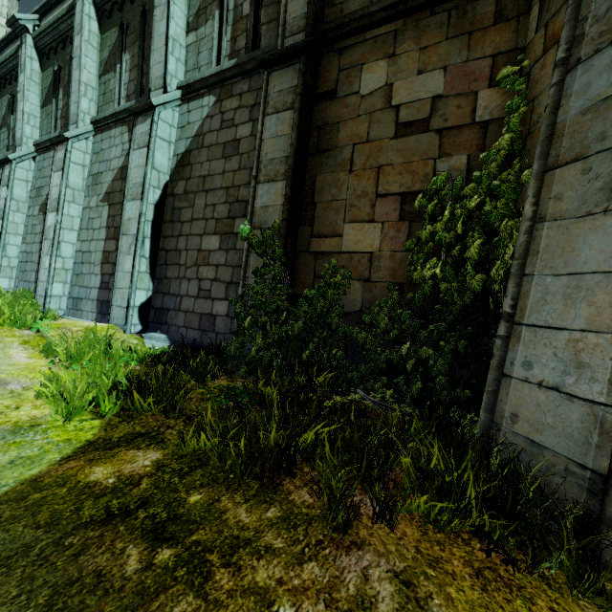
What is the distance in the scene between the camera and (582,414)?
6.07 ft

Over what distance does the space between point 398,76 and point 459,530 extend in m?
5.55

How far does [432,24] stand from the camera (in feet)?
14.6

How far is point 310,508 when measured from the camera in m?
1.82

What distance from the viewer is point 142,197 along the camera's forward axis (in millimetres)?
6438

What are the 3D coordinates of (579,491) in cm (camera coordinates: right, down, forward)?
(160, 108, 179)

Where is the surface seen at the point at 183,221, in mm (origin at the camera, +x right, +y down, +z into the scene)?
(-2635, -1815, 6562)

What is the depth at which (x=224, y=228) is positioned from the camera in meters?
5.96

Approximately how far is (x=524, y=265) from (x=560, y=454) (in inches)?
52.9

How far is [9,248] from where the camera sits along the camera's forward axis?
10180mm

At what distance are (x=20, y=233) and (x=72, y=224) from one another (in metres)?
3.71

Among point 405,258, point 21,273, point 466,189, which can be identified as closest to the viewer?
point 466,189

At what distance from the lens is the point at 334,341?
466 centimetres

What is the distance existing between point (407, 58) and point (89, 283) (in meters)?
8.64

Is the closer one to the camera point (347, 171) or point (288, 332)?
point (288, 332)

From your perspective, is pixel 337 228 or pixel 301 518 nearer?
pixel 301 518

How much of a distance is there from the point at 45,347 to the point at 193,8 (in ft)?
25.8

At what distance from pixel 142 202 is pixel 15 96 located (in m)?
10.9

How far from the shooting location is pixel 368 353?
403 cm

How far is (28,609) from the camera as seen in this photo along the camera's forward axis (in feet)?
3.77

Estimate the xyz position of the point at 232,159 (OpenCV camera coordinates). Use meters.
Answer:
(-1.45, -2.90, 6.05)

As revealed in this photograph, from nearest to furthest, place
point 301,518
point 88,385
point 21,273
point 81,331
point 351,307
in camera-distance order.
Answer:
point 301,518 < point 88,385 < point 351,307 < point 81,331 < point 21,273
